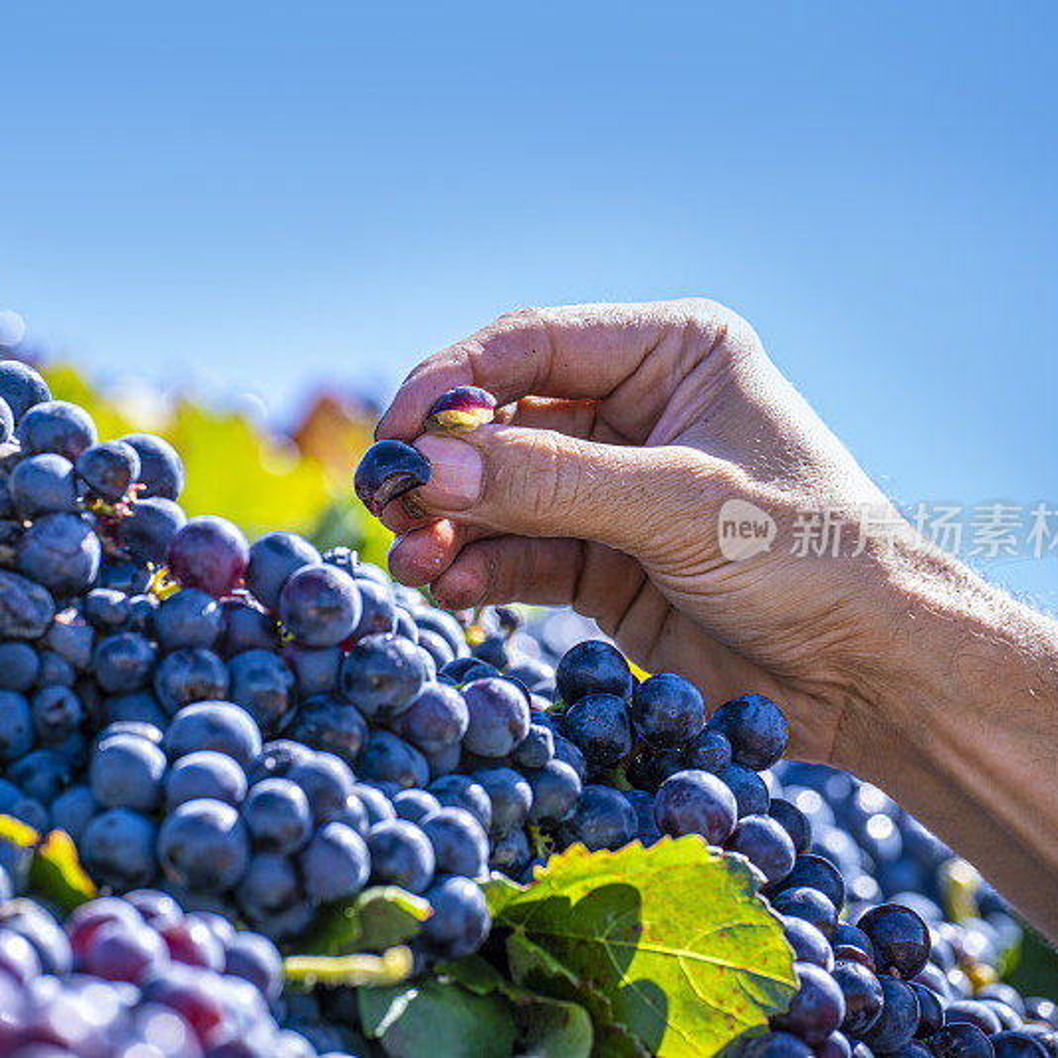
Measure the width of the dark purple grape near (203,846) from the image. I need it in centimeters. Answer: 1.6cm
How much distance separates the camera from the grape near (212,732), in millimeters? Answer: 294mm
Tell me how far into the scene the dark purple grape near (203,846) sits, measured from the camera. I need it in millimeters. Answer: 277mm
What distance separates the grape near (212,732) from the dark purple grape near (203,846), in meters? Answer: 0.024m
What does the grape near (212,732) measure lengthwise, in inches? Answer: 0.6in
